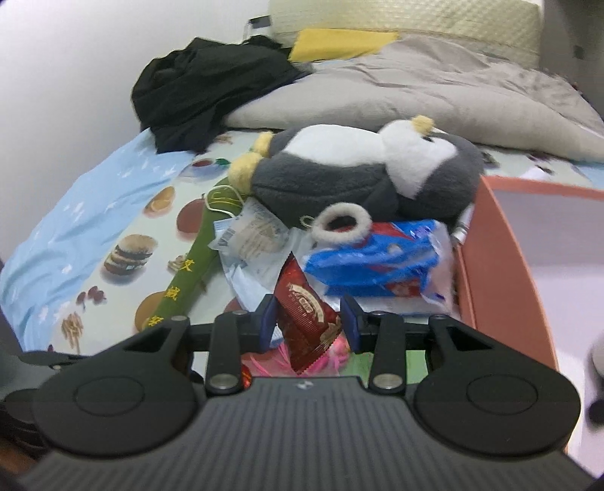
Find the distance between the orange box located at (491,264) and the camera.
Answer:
0.19 m
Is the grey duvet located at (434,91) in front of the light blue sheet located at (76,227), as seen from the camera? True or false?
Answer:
False
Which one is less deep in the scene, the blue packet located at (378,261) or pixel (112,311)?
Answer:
The blue packet located at (378,261)
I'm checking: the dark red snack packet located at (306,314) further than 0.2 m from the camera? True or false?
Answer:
False
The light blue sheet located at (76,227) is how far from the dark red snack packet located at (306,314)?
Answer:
0.56 m
